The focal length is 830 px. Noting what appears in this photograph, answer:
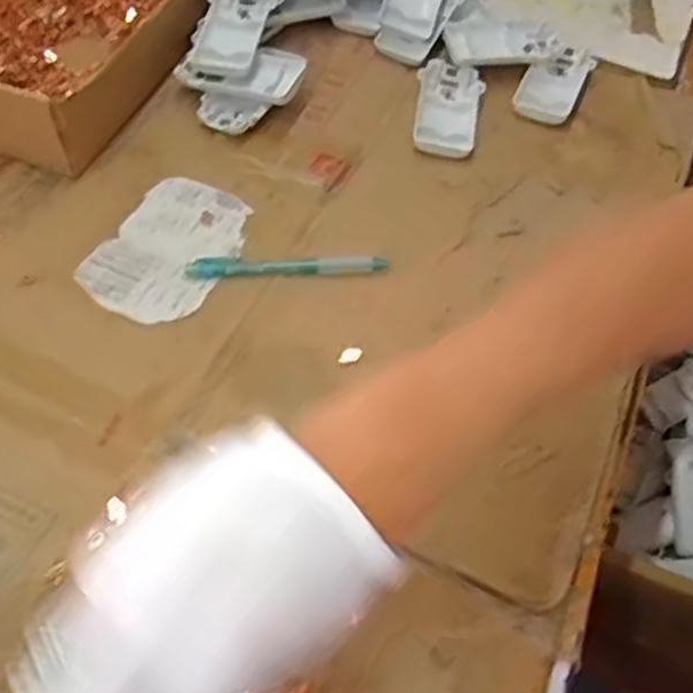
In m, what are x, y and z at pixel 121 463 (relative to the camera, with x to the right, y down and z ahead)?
(-0.124, 0.063, 0.473)

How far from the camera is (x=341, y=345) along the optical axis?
0.514 metres

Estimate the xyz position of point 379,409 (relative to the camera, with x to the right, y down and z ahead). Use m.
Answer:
(0.020, 0.037, 0.500)

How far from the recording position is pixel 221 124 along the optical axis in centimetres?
60.4

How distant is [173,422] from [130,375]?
0.044 m

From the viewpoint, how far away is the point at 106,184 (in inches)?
22.86

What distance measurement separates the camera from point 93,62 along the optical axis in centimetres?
62.9

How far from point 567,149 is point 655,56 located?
0.469 ft

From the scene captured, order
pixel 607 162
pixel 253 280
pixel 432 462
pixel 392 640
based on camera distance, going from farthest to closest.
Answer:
pixel 607 162 > pixel 253 280 > pixel 432 462 > pixel 392 640

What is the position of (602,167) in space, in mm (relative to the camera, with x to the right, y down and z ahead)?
(192, -135, 610)

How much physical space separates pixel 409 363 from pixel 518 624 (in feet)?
0.531

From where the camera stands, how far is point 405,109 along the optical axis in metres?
0.622

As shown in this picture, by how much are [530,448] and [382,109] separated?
288 millimetres

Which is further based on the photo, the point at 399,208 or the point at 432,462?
the point at 399,208

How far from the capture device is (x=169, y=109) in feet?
1.994

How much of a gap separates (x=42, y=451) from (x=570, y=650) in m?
0.301

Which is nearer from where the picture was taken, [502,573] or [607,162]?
[502,573]

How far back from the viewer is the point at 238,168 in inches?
23.38

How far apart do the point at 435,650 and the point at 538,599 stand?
0.202 feet

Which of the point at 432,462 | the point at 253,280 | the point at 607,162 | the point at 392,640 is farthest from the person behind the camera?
the point at 607,162

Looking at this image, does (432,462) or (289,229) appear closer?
(432,462)

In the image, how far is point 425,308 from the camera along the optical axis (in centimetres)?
54.1

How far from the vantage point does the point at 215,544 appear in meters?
0.272
